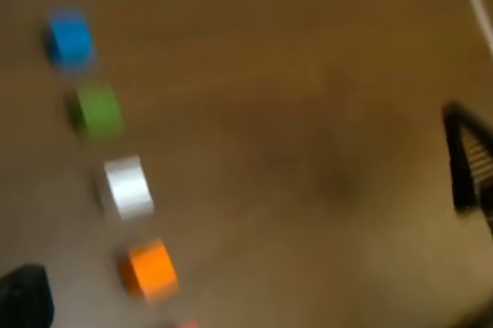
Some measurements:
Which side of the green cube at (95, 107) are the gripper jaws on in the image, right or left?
Right
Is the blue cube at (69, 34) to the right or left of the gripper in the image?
Left
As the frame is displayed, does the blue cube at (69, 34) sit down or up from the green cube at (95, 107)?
Up
